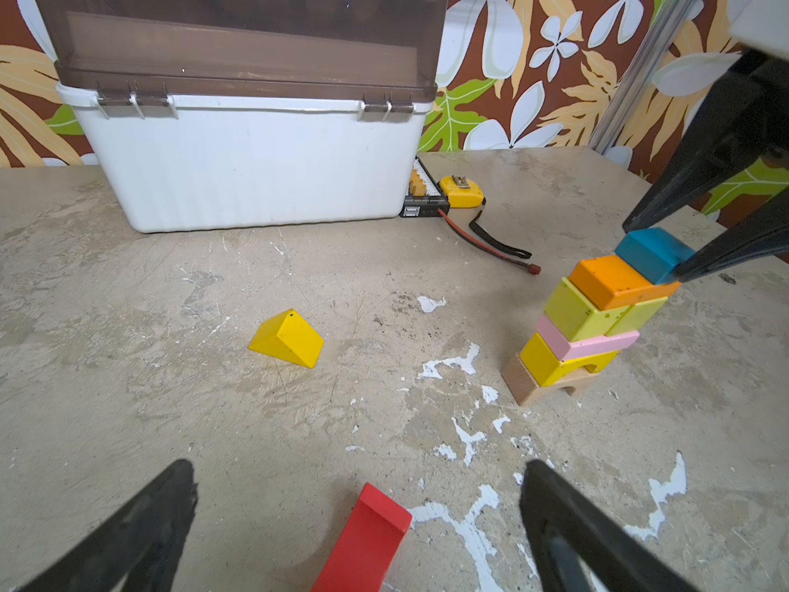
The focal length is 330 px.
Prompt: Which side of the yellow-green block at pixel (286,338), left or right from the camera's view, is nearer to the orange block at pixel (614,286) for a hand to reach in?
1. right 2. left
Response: 1.

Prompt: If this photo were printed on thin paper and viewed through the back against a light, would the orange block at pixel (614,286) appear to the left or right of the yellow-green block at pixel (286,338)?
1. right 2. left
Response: 2.

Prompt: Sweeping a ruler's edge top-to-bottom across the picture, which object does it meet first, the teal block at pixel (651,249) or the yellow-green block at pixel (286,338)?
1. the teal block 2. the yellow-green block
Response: 1.

